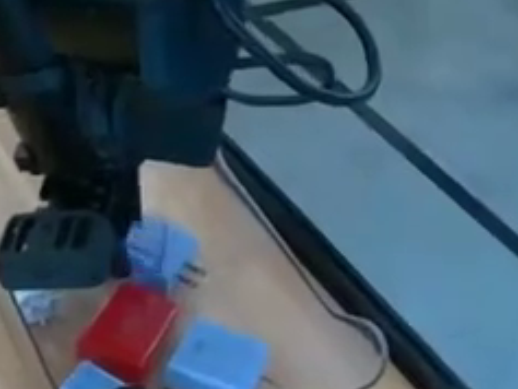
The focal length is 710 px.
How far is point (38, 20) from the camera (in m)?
0.309
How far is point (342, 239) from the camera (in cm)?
179.1
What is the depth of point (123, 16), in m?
0.274
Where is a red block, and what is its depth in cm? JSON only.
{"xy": [123, 339], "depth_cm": 44.7}
